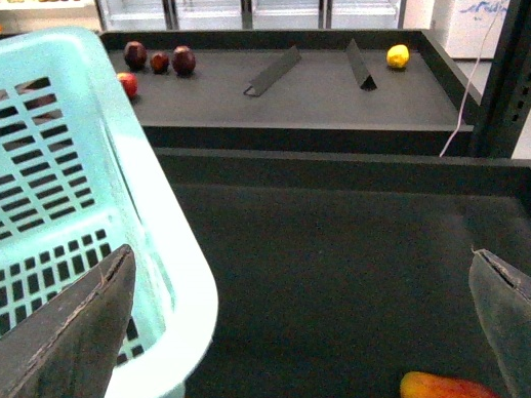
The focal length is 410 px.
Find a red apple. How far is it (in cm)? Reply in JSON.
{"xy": [182, 63], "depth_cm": 130.8}
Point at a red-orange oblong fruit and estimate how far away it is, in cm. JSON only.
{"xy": [426, 392], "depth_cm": 43.6}
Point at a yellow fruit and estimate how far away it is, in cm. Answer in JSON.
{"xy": [399, 53], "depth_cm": 131.4}
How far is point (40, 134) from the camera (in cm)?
34.6
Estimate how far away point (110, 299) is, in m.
0.084
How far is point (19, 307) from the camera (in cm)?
36.2
